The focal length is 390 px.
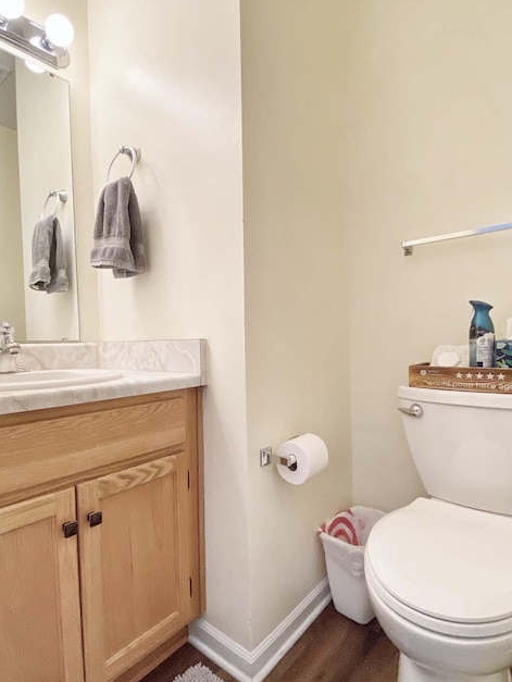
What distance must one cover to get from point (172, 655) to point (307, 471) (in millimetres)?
728

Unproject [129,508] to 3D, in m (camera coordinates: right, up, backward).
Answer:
(-0.33, -0.43, -0.96)

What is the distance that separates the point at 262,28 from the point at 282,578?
1.61 metres

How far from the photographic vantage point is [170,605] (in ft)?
3.46

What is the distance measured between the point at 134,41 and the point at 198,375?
118cm

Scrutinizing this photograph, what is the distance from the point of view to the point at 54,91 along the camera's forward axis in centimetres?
146

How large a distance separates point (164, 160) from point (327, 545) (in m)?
1.37

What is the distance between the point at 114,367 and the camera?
141 cm

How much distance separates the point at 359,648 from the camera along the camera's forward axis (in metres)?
1.17

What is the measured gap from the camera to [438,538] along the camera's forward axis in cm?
94

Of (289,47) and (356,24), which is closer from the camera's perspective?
(289,47)

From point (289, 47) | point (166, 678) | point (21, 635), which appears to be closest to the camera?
point (21, 635)

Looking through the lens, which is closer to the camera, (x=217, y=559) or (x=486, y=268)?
(x=217, y=559)

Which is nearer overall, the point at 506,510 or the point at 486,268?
the point at 506,510

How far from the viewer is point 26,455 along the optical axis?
75cm

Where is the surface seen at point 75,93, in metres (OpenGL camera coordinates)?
(-0.70, 0.95, -1.51)

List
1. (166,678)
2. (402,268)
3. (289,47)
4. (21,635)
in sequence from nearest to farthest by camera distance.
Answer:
(21,635), (166,678), (289,47), (402,268)

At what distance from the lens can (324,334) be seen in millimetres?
1432

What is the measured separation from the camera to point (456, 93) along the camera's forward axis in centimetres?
139

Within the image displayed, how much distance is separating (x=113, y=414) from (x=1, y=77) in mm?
1251

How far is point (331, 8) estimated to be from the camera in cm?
150

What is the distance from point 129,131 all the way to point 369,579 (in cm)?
155

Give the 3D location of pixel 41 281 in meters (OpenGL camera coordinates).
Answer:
(-0.78, 0.21, -1.37)
